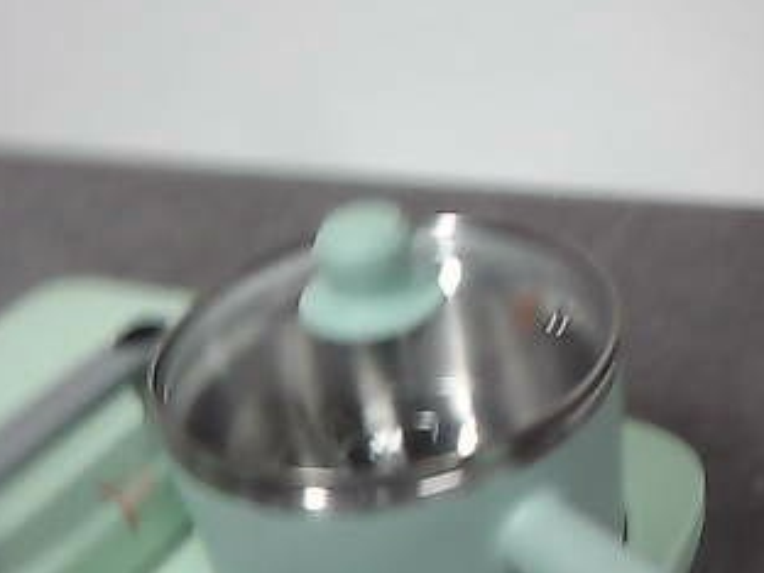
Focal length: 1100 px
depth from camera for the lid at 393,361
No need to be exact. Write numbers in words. Thirty-five centimetres
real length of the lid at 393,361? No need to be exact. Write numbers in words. Sixteen centimetres
